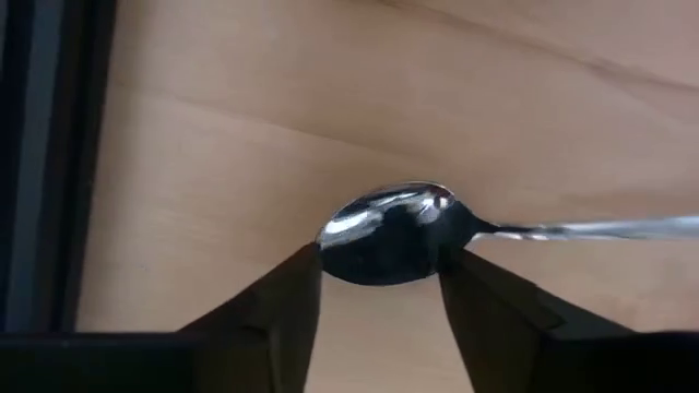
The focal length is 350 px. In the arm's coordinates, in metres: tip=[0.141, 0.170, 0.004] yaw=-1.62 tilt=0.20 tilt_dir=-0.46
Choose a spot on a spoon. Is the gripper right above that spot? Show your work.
Spoon: at (399, 231)
Going straight down, the gripper lands at: (382, 257)
Offset right in the picture ≈ 0.005 m
Offset up in the picture ≈ 0.008 m
Picture right, in the arm's axes = (cos(yaw), sin(yaw)) = (cos(-1.62), sin(-1.62)) = (-0.049, -0.999)
Picture up, in the arm's axes = (-sin(yaw), cos(yaw)) = (0.999, -0.049)
Move = offset right × picture right + offset up × picture up = 0.005 × (-0.049, -0.999) + 0.008 × (0.999, -0.049) = (0.008, -0.005) m
Target = tip + move = (0.141, 0.170) + (0.008, -0.005) = (0.149, 0.165) m
Distance to move = √(0.008² + (-0.005)²) = 0.009 m
Lined up (within 0.02 m)? 0.009 < 0.02, so yes
